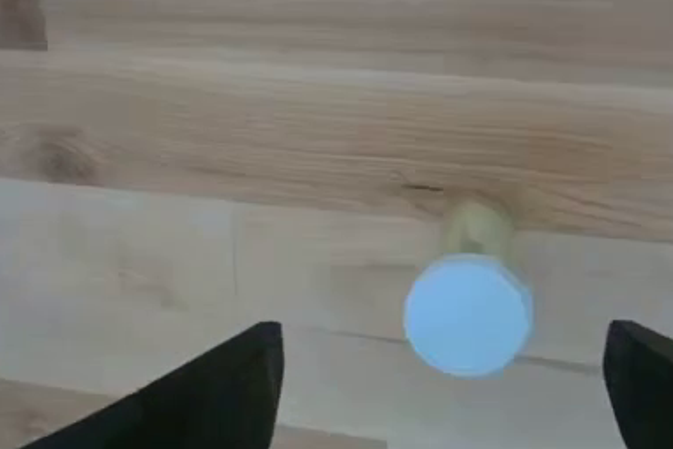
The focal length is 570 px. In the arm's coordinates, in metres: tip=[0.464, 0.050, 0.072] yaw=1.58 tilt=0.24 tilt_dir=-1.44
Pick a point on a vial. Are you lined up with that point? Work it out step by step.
Vial: at (470, 306)
Where the gripper would land: (450, 327)
Offset right in the picture ≈ 0.004 m
Offset up in the picture ≈ 0.005 m
Picture right, in the arm's axes = (cos(yaw), sin(yaw)) = (cos(1.58), sin(1.58)) = (-0.009, 1.000)
Picture up, in the arm's axes = (-sin(yaw), cos(yaw)) = (-1.000, -0.009)
Move = offset right · picture right + offset up · picture up = 0.004 · (-0.009, 1.000) + 0.005 · (-1.000, -0.009) = (-0.005, 0.004) m
New position = tip + move = (0.464, 0.050) + (-0.005, 0.004) = (0.459, 0.054) m
Length of the move = √((-0.005)² + 0.004²) = 0.006 m
Lined up (within 0.02 m)? 0.006 < 0.02, so yes
